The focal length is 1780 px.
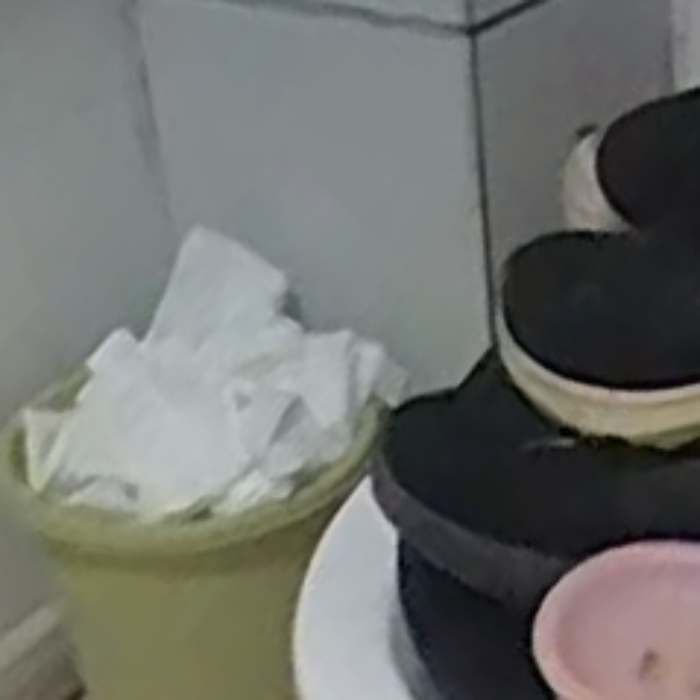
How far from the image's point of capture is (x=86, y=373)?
120.3cm

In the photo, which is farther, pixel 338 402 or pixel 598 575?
pixel 338 402

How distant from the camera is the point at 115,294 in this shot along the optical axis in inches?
50.46

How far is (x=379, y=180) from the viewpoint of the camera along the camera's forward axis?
3.978 feet

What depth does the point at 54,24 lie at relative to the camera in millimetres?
1217

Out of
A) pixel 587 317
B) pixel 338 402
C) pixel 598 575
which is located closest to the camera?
pixel 598 575

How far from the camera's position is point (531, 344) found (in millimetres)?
739

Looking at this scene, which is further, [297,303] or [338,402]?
[297,303]

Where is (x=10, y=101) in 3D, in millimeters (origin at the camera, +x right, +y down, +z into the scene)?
(-218, -160, 1206)

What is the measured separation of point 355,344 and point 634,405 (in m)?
0.548

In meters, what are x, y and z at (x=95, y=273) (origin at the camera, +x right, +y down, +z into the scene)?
(-0.175, -0.052, 1.270)

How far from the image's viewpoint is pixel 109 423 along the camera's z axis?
1.186 m

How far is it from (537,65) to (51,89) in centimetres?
33.1

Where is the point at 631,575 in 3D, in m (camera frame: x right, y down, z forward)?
(0.104, 0.083, 0.650)

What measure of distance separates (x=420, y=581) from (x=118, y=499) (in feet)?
1.645

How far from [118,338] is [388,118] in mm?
231

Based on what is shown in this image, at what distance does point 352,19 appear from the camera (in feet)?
3.796

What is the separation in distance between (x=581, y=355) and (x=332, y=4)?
512 mm

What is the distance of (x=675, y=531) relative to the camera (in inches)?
26.07

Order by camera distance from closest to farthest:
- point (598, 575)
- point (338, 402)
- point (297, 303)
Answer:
point (598, 575), point (338, 402), point (297, 303)

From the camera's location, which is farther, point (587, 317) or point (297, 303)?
point (297, 303)

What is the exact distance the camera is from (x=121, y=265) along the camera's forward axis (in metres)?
1.286

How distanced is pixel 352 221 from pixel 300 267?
60 mm
